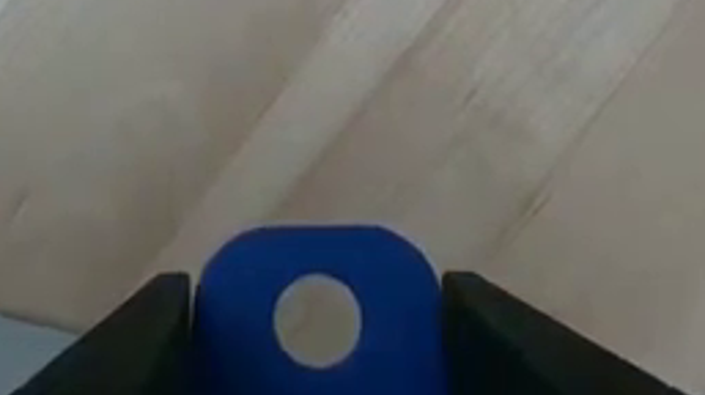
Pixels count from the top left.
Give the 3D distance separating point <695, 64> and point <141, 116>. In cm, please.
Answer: I get 9.6 centimeters.
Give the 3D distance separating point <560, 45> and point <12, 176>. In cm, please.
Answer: I get 9.8 centimeters.
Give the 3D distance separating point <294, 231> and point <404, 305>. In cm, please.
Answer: I get 1.5 centimeters.
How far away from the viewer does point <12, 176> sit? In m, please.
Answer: The depth is 0.149 meters.
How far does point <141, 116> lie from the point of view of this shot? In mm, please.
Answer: Estimated at 150 millimeters.
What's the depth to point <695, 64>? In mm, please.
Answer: It's roughly 161 millimeters from the lens.
